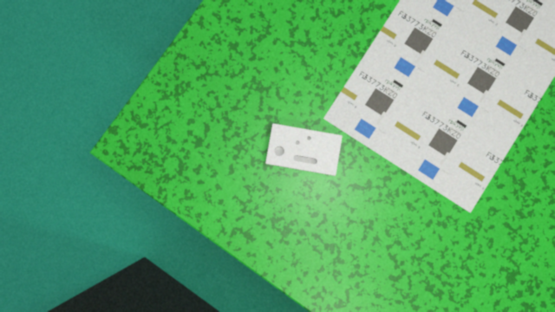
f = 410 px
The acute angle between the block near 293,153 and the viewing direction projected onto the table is 81 deg.
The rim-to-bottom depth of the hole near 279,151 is 1.3 cm.
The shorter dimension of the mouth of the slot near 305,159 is 0.7 cm.
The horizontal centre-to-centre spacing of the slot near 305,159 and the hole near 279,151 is 3.2 cm.
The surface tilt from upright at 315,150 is 90 deg.
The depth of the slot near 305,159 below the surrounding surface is 1.2 cm.
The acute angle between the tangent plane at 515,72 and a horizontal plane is 0 deg.
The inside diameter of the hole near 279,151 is 1.2 cm.
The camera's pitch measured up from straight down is 4 deg.
